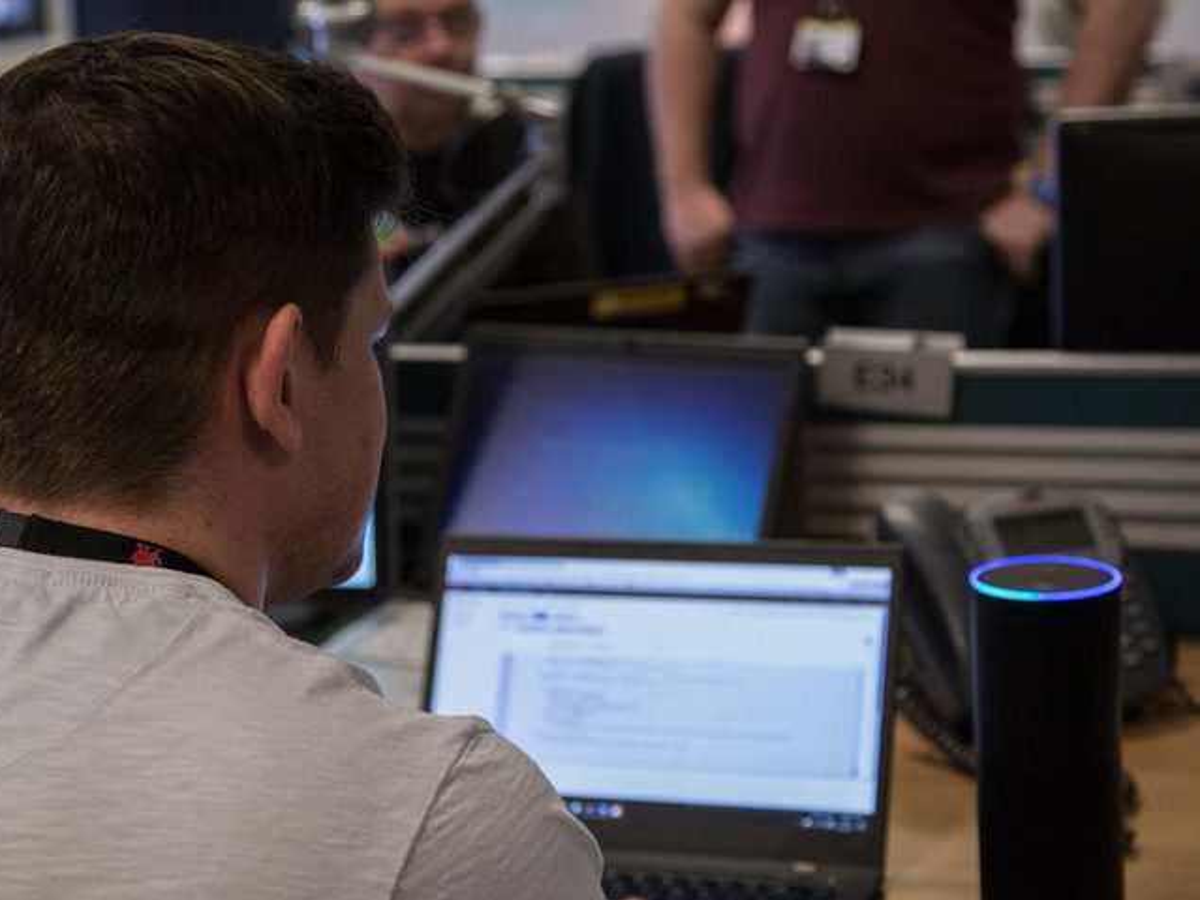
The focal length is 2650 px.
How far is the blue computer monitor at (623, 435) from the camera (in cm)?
218.9
